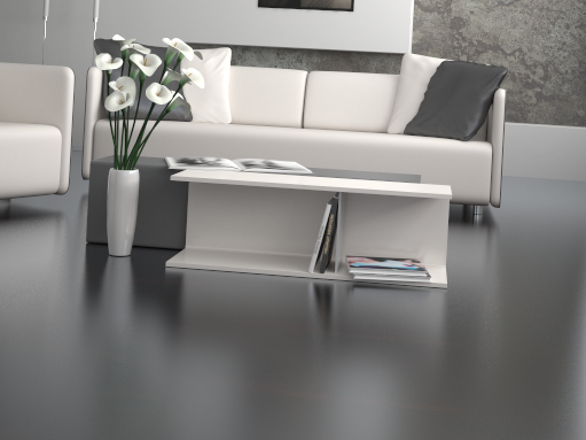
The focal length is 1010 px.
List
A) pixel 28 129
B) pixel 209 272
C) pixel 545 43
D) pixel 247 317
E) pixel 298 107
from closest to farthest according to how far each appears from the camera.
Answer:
pixel 247 317 → pixel 209 272 → pixel 28 129 → pixel 298 107 → pixel 545 43

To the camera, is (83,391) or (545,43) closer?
(83,391)

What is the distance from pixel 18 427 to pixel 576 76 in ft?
20.9

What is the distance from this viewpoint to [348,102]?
5.82 m

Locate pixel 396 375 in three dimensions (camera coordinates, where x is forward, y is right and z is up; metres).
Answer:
(2.46, 0.24, -0.36)

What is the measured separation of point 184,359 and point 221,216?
4.44 feet

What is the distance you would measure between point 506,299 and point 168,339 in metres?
1.22

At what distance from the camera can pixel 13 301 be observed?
117 inches

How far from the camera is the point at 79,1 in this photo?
7903 millimetres

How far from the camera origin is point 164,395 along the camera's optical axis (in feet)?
7.32

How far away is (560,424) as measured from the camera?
2176 millimetres

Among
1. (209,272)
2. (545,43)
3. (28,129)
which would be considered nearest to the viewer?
(209,272)

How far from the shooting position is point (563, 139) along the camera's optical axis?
24.3 ft

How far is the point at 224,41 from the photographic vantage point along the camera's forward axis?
25.4ft

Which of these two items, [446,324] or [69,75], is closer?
[446,324]

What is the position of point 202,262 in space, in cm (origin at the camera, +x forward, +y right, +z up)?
(359, -32, -14)

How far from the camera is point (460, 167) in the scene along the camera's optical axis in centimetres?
520

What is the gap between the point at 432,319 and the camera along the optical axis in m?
3.01

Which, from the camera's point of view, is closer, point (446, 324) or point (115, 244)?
point (446, 324)

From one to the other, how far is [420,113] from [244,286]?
2517mm

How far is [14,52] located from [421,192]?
5.49 m

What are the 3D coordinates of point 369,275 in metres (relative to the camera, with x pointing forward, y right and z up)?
(3.45, 0.26, -0.18)

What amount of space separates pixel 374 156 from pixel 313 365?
112 inches
